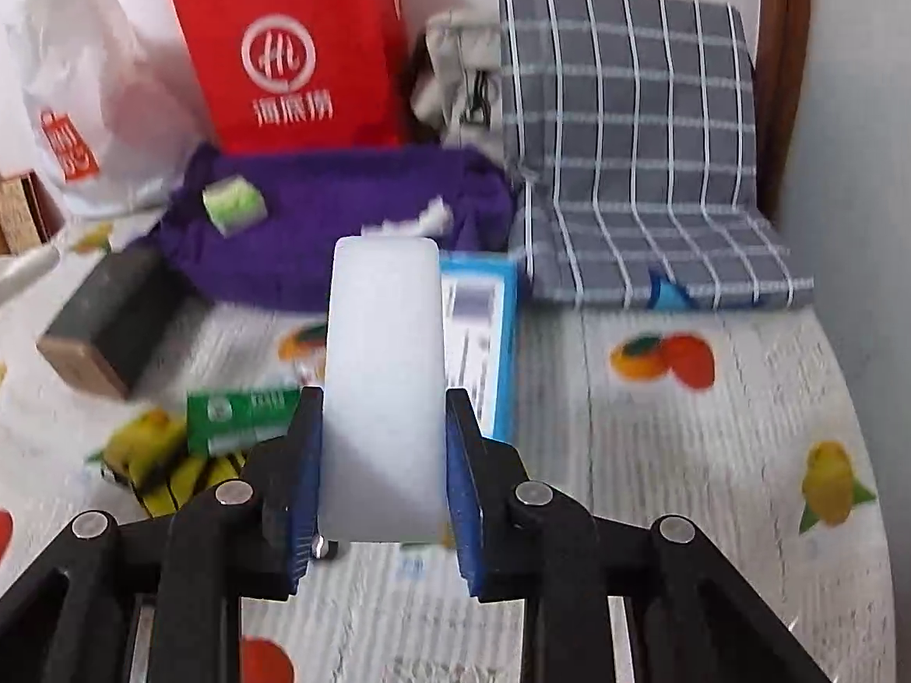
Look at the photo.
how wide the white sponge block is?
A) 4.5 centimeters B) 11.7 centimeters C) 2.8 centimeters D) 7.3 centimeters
C
